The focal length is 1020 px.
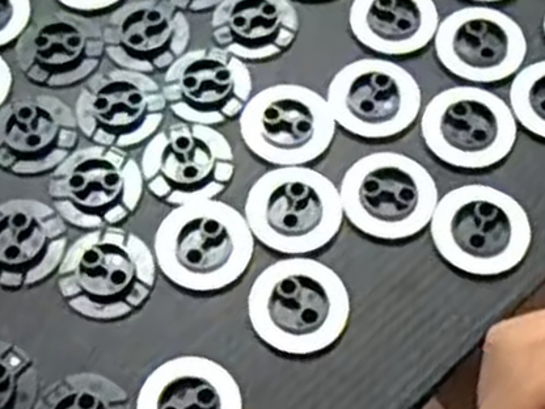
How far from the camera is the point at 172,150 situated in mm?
317

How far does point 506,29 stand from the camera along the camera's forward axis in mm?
338

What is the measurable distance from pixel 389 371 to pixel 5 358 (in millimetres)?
109

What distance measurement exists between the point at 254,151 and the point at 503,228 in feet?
0.26

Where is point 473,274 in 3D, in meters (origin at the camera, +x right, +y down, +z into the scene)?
(0.059, 0.020, 0.300)

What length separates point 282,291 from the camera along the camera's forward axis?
0.971ft

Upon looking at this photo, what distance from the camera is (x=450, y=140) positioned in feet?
1.05

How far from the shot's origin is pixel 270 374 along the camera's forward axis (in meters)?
0.29

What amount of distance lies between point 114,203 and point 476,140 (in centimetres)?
11.3

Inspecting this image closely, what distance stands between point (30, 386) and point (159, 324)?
0.04 meters

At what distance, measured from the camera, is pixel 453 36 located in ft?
1.10

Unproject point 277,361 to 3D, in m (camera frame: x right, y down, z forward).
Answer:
(0.001, 0.044, 0.289)

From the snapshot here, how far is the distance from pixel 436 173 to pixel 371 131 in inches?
0.96

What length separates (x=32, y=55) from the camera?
0.33 meters

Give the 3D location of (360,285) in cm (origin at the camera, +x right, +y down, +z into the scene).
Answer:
(2.6, 2.4, 30.0)

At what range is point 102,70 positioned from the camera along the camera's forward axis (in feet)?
1.08

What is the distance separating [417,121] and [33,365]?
13.9 centimetres

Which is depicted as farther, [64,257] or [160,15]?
[160,15]

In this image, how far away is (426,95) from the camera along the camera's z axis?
0.33 m

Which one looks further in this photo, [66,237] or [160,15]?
[160,15]
